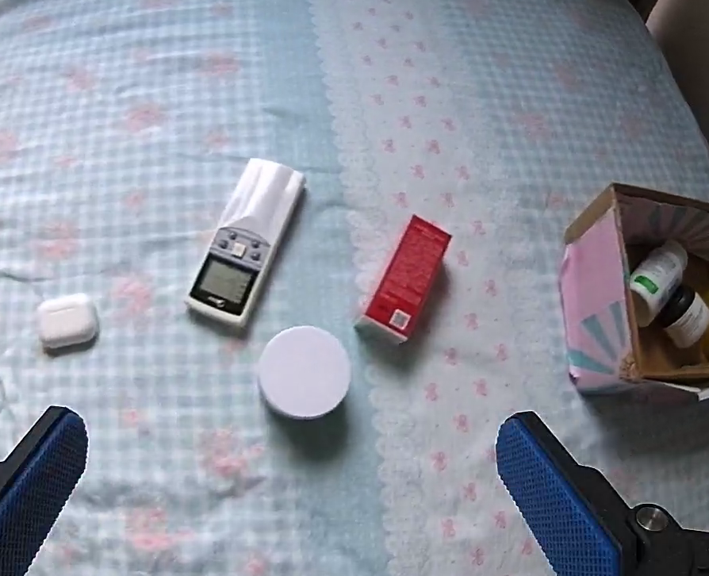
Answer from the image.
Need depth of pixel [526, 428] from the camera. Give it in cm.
Roughly 10.7 centimeters from the viewpoint.

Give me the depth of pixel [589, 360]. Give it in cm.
About 41.3 centimeters.

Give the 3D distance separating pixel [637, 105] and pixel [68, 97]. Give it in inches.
I'd say 28.9 inches.

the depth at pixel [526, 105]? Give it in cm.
Around 53.3 centimeters.

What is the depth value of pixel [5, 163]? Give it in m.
Depth: 0.423 meters.

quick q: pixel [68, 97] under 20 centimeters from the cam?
No

